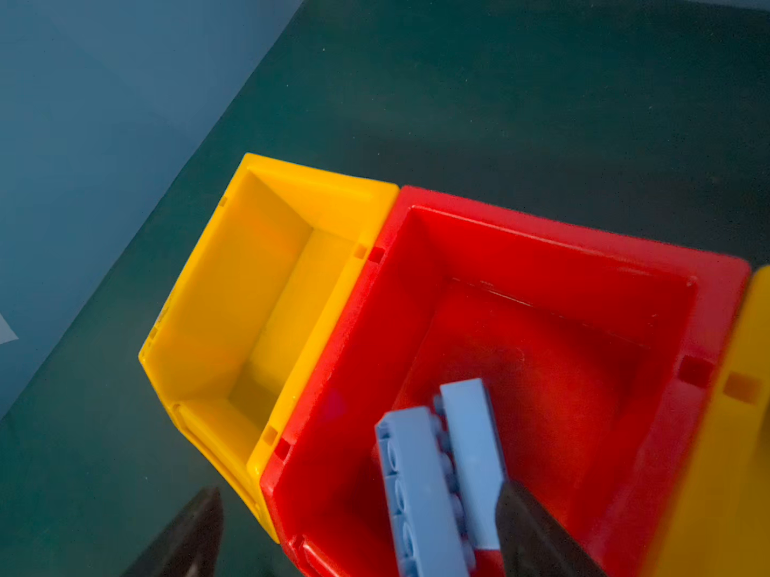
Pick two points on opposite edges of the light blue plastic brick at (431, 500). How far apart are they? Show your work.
Physical size ≈ 3.0 cm
Endpoints: (389, 508), (457, 496)
Apparent size = √((457 − 389)² + (508 − 496)²) = 69 px
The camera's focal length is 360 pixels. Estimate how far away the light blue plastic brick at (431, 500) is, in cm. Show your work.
Depth = focal length × physical size ÷ apparent size = 360 × 3.0 ÷ 69 = 15.7 cm
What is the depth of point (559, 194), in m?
0.21
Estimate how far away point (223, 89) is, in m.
0.44
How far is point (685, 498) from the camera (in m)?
0.10
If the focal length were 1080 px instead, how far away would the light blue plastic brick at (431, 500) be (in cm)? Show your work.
Depth = focal length × physical size ÷ apparent size = 1080 × 3.0 ÷ 69 = 47.0 cm
